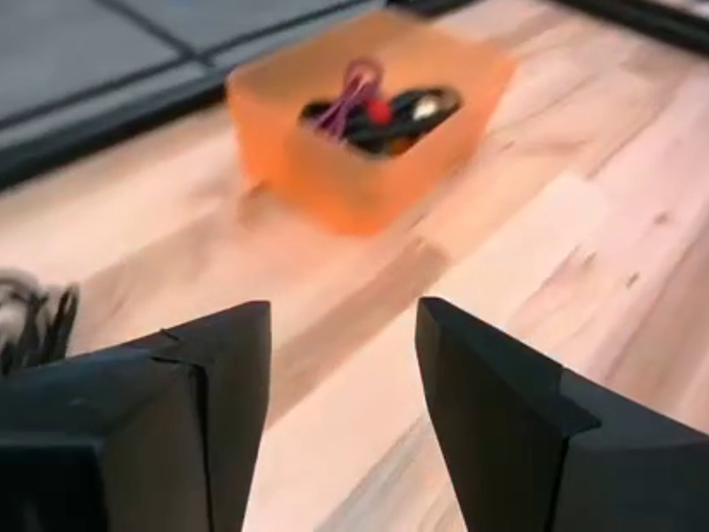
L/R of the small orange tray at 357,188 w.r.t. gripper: Right
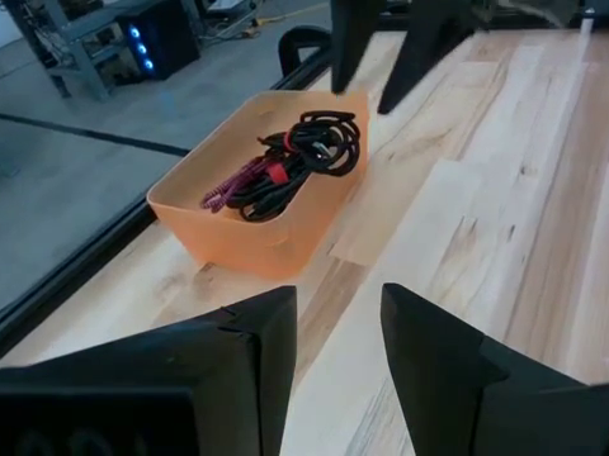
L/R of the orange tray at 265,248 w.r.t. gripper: Left
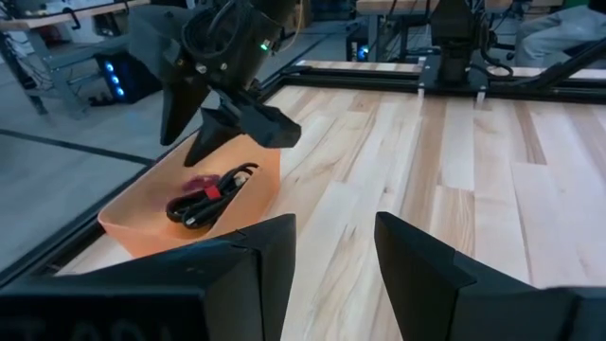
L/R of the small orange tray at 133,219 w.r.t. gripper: Left
